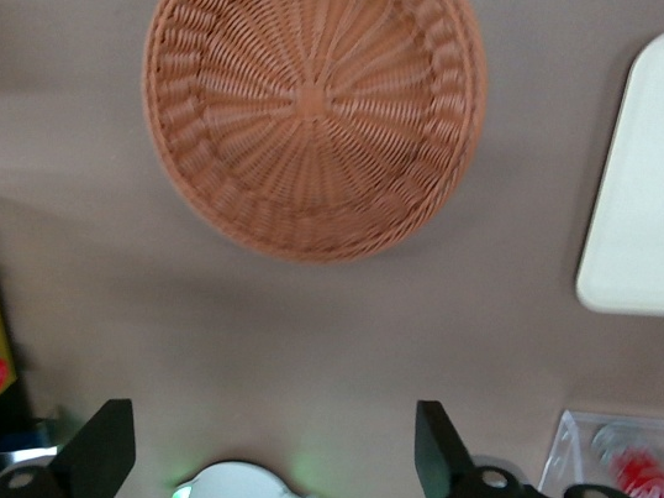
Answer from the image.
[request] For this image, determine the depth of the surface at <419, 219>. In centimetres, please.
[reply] 44.0 centimetres
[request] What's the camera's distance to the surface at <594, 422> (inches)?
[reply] 22.7 inches
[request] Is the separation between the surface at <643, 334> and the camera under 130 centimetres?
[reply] yes
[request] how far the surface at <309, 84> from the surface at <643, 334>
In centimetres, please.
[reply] 44.3 centimetres
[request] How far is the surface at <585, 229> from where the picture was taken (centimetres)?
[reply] 48.8 centimetres
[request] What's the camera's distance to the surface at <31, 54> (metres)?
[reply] 0.461 metres
